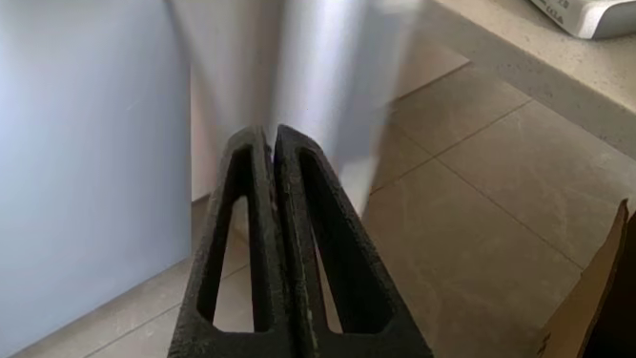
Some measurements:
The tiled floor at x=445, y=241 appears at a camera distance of 1.54 m.
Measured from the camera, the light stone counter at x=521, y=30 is 0.62 m away.
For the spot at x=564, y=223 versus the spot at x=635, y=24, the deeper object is the spot at x=564, y=223.
